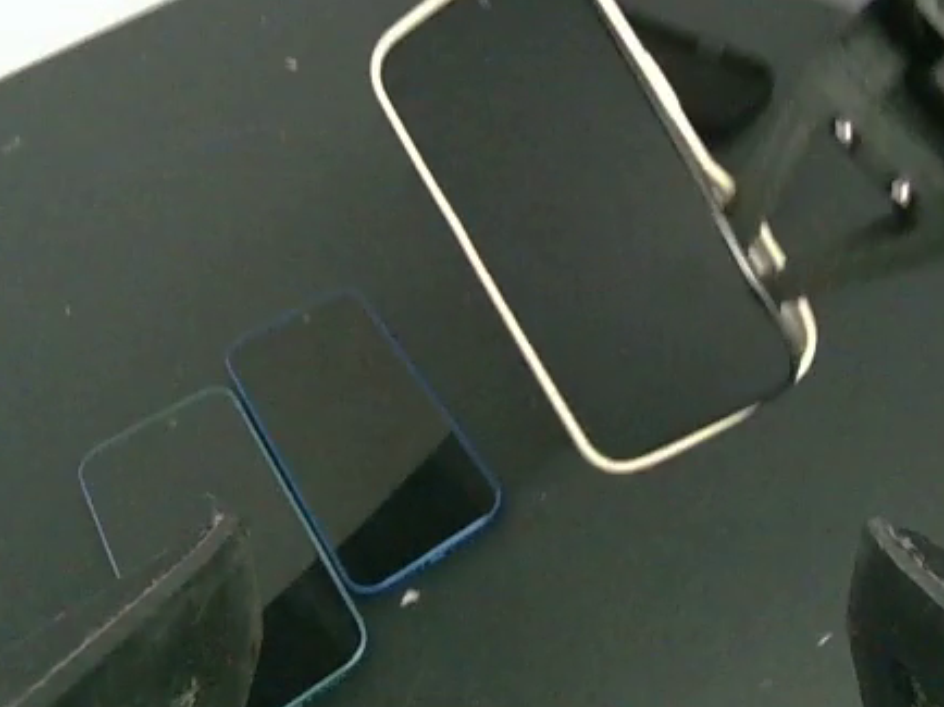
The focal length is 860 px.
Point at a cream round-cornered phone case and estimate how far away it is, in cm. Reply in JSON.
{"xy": [577, 188], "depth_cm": 23.9}
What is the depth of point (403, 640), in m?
0.322
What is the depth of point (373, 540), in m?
0.341
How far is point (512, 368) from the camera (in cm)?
40.4
